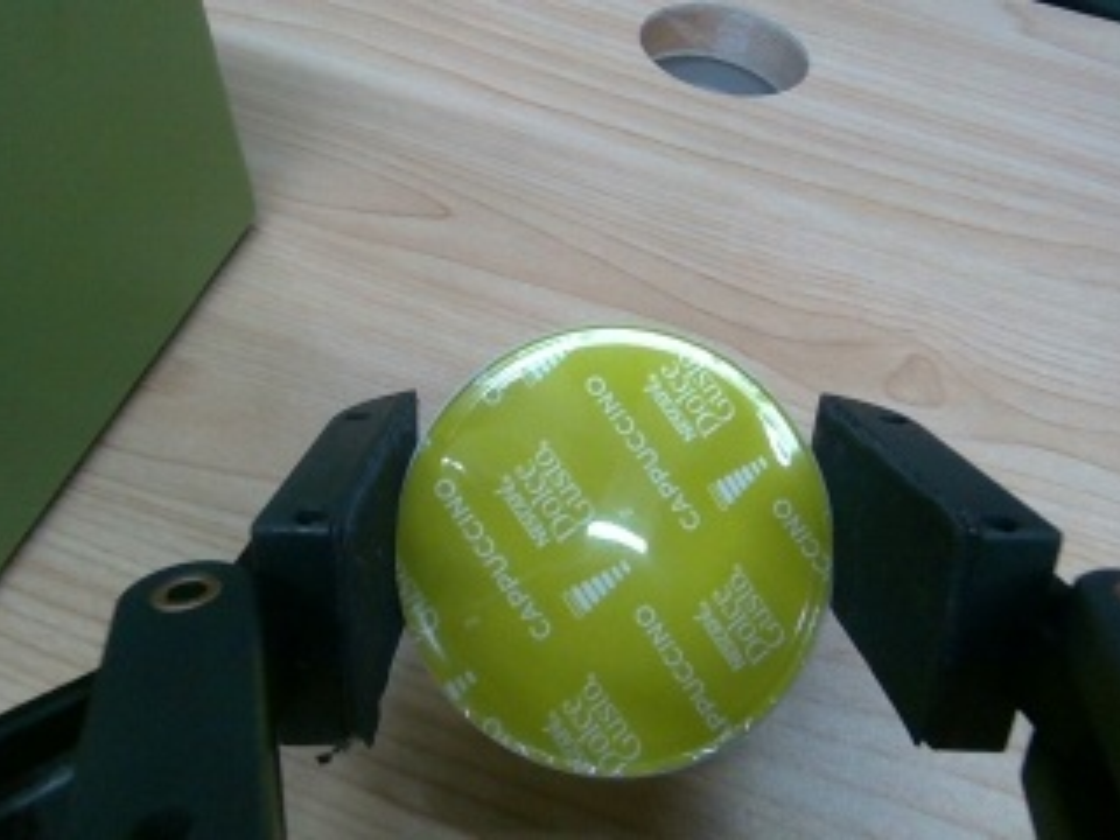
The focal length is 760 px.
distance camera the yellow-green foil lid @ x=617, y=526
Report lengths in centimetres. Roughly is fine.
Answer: 8 cm
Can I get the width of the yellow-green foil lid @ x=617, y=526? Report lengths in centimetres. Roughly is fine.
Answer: 4 cm
